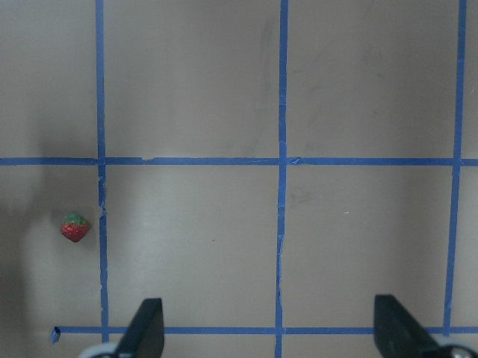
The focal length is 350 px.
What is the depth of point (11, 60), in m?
0.454
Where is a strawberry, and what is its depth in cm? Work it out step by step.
Pixel: (75, 227)
Opposite edges: (63, 219), (85, 234)
Span in pixels = √((85 - 63)² + (234 - 219)²) = 27 px
Actual span ≈ 3.3 cm
Depth = focal length · actual span / span in pixels = 350 · 3.3 / 27 = 42.8 cm
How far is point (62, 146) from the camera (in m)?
0.462
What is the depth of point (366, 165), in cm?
46.6
